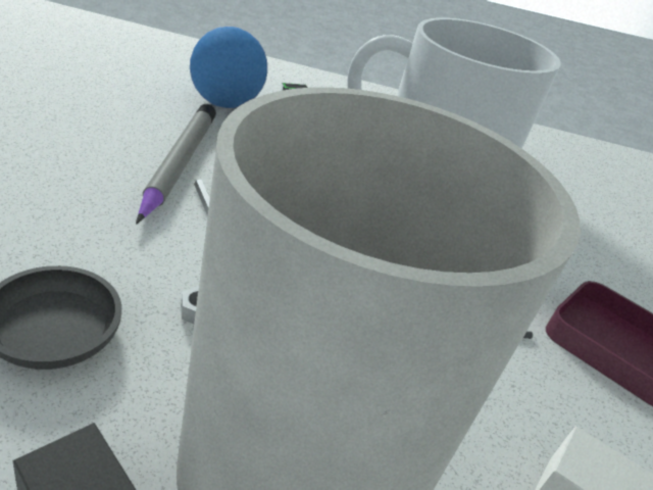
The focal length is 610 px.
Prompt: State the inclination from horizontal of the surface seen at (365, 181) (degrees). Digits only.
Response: 90

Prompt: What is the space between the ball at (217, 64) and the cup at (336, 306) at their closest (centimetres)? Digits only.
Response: 23.5

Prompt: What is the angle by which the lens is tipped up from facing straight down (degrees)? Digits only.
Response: 54

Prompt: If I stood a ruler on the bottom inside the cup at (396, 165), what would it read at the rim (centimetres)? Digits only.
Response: 12.6

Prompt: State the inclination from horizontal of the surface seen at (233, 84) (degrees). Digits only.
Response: 90

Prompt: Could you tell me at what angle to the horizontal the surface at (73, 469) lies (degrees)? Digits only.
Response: 0

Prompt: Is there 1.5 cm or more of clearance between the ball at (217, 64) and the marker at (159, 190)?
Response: No.

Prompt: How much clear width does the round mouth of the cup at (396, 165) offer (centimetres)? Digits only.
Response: 7.9

